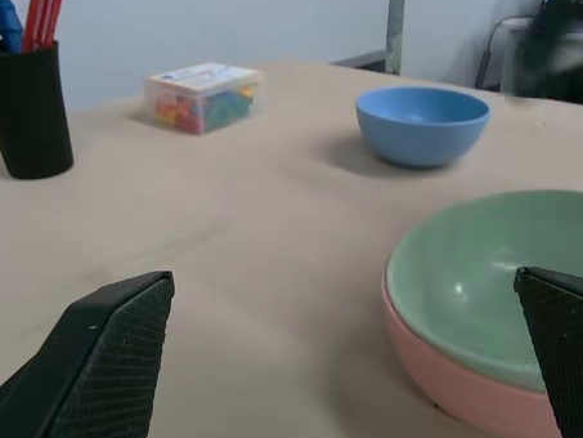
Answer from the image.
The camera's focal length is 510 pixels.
Q: the depth at the spot at [442, 117]? Use a full sentence.
A: Measured from the camera, the spot at [442, 117] is 53.3 cm away.
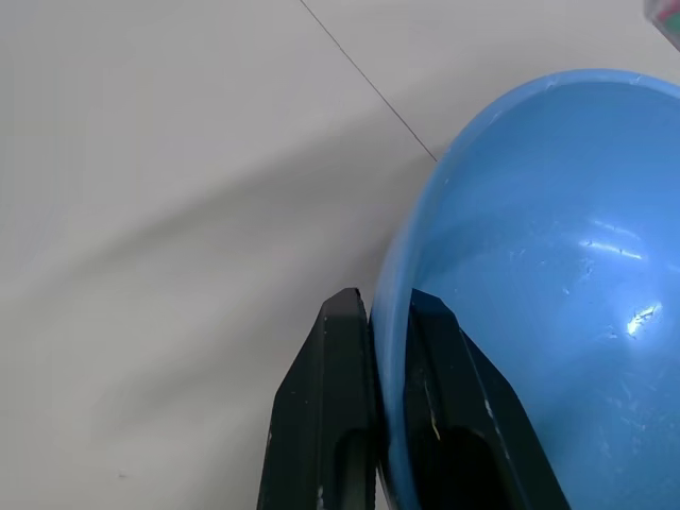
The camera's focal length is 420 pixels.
Q: the depth at the spot at [661, 439]? Use a full sentence.
A: Measured from the camera, the spot at [661, 439] is 12.6 cm away.
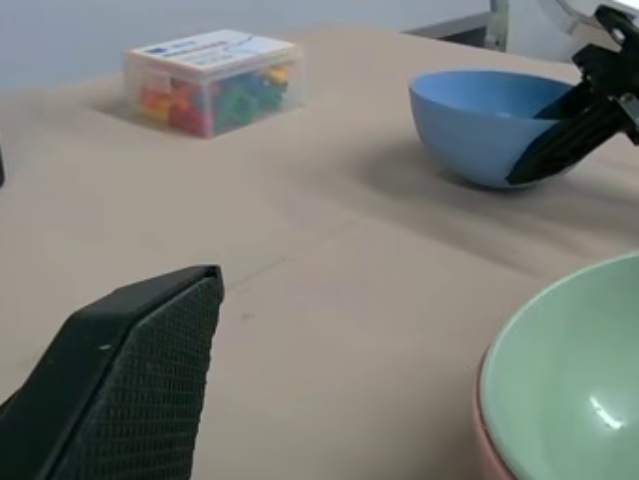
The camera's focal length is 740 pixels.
Q: the depth at the spot at [490, 254]? Use a full sentence.
A: Measured from the camera, the spot at [490, 254] is 39.7 cm away.
